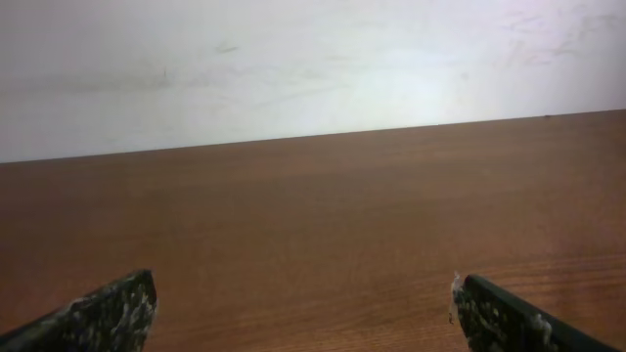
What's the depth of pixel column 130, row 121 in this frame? approximately 22.8 inches
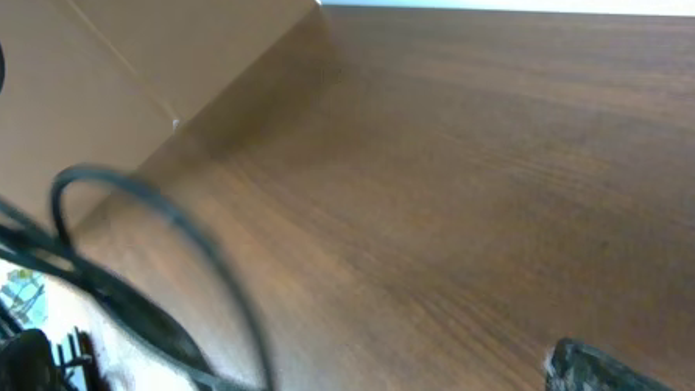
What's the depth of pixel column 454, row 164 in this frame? approximately 22.7 inches
